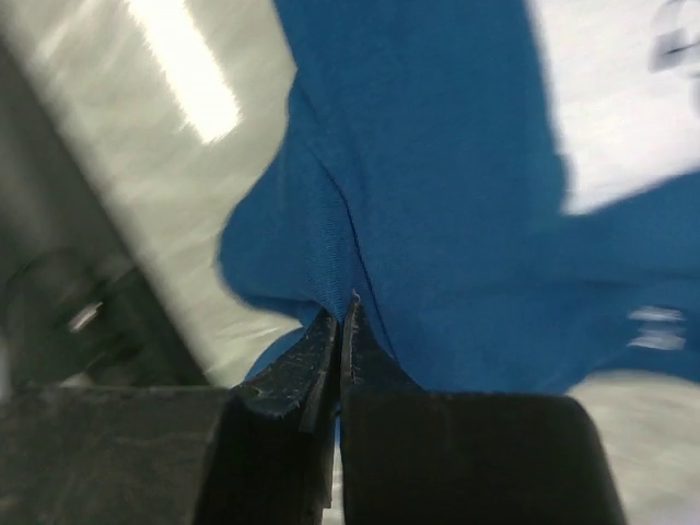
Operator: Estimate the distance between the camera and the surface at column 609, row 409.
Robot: 0.323 m
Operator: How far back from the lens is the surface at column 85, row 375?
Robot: 0.306 m
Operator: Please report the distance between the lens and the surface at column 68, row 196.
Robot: 0.285 m
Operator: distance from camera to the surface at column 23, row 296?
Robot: 0.296 m
